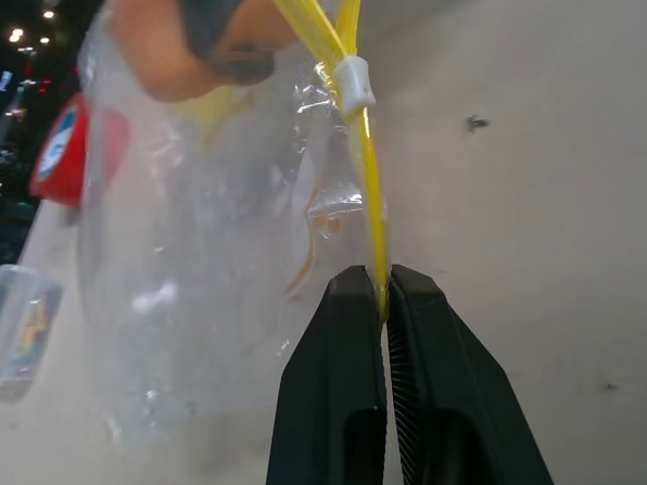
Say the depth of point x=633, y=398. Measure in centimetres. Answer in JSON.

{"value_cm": 8.4}

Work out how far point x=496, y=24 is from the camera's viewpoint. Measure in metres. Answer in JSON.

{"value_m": 0.140}

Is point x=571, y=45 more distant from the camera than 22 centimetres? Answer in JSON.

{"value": false}

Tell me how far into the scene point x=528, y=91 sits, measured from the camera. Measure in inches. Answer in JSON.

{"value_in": 4.9}

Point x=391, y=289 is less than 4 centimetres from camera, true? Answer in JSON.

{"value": false}

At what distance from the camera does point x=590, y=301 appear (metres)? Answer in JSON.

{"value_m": 0.095}

